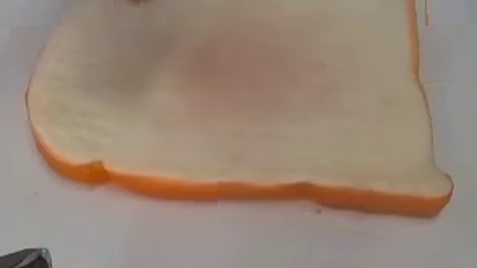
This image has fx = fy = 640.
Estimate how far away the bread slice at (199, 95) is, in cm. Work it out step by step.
Actual size: about 13.1 cm
Opposite edges: (28, 94), (424, 97)
Size in pixels = sqrt((424 - 28)^2 + (97 - 94)^2) = 396 px
Depth = focal length * actual size / size in pixels = 640 * 13.1 / 396 = 21.2 cm
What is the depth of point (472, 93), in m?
0.220
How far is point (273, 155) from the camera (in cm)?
19.6
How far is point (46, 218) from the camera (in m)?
0.198
